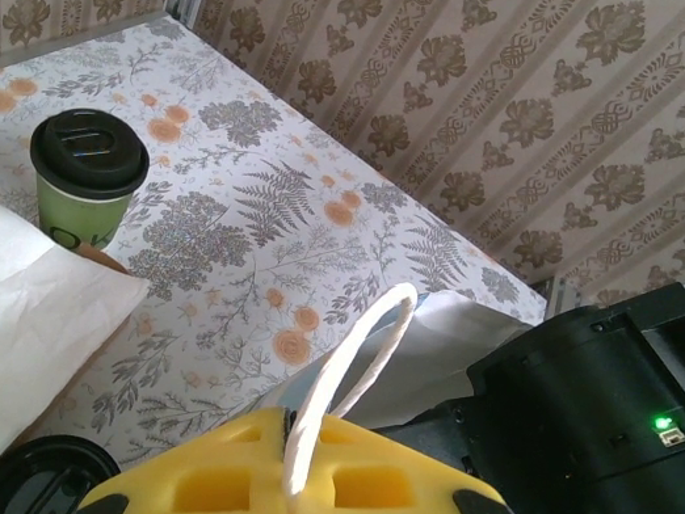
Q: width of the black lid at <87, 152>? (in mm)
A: Approx. 87 millimetres.
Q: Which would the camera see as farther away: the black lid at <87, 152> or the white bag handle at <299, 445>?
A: The black lid.
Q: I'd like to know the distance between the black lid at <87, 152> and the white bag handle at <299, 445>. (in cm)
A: Approx. 35.7 centimetres.
